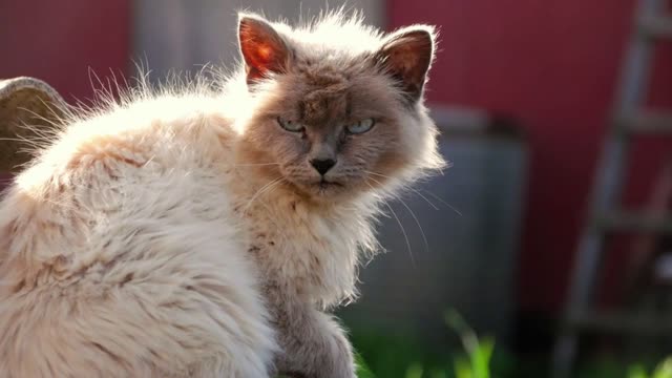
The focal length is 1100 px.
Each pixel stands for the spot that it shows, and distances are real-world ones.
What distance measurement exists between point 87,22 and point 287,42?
3.84 meters

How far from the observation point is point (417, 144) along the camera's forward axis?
3146mm

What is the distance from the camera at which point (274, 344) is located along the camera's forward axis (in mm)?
2805

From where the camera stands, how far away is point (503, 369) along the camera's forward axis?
604 centimetres

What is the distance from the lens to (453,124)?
6.68m

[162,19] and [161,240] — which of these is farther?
[162,19]

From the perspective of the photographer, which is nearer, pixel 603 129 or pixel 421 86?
pixel 421 86

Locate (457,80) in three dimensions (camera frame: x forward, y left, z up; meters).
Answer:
(6.78, -0.75, 0.67)

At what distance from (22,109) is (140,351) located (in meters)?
0.97

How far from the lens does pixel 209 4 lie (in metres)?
6.60

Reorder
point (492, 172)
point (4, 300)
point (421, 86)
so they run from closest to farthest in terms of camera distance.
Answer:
point (4, 300) → point (421, 86) → point (492, 172)

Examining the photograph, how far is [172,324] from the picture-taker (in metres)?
2.58

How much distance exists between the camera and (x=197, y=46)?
6.64 m

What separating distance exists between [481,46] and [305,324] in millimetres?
4167

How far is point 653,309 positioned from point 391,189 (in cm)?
353

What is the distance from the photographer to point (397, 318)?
247 inches

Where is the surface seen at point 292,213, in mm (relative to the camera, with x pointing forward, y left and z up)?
(2977, 118, -67)

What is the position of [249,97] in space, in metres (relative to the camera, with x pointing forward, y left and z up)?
(3.03, 0.24, 0.25)

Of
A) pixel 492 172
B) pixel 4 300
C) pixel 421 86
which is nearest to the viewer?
pixel 4 300

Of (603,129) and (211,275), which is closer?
(211,275)

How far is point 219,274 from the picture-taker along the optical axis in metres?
2.71

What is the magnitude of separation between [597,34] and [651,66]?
0.39 metres

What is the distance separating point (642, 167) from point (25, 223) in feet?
16.3
